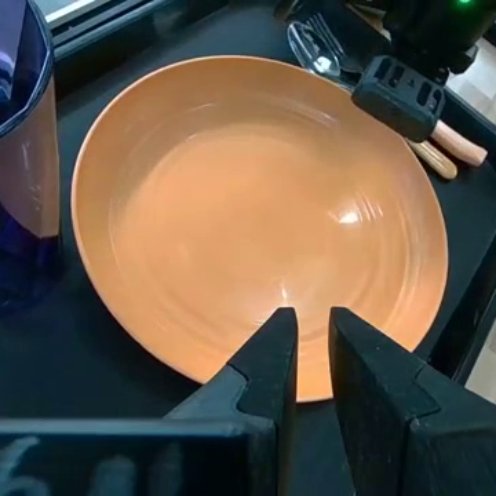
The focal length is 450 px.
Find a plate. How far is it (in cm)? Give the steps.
Location: (244, 207)
Edges: (71, 189), (446, 260)
Apparent span = sqrt((446 - 71)^2 + (260 - 189)^2) = 382 px
Physical span ≈ 24.6 cm
Depth = focal length * physical span / apparent span = 450 * 24.6 / 382 = 29.0 cm
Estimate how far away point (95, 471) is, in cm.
3.6
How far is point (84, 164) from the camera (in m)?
0.262
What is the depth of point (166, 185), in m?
0.304
